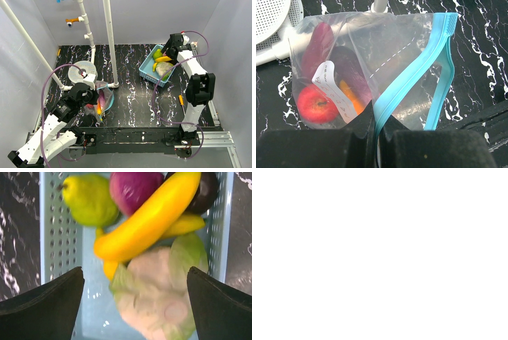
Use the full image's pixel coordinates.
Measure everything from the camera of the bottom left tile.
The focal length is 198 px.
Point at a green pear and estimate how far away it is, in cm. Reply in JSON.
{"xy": [87, 198], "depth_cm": 23.1}
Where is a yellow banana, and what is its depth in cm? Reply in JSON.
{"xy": [149, 221], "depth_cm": 19.5}
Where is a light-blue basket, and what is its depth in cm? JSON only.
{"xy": [47, 248], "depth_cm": 24.3}
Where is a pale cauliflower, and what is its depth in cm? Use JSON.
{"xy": [158, 289], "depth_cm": 20.6}
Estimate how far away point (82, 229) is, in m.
0.310
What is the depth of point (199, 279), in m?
0.120
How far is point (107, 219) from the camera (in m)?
0.260
